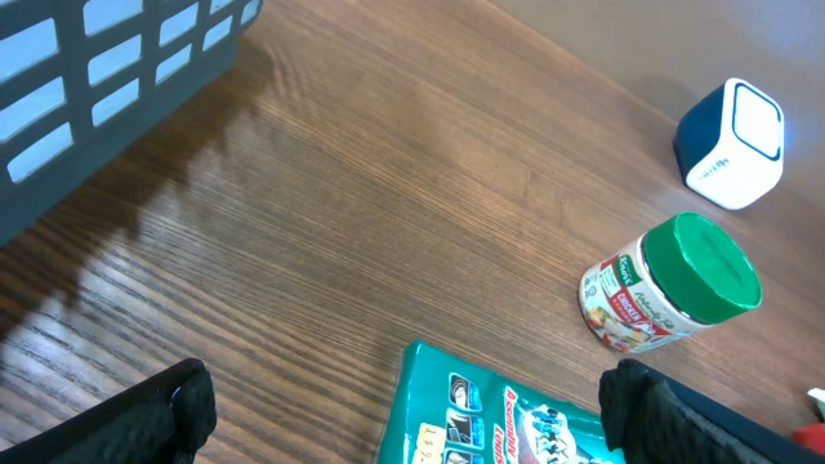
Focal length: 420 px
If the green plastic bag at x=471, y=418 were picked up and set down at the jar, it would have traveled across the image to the right.
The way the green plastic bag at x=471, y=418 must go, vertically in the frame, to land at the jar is up.
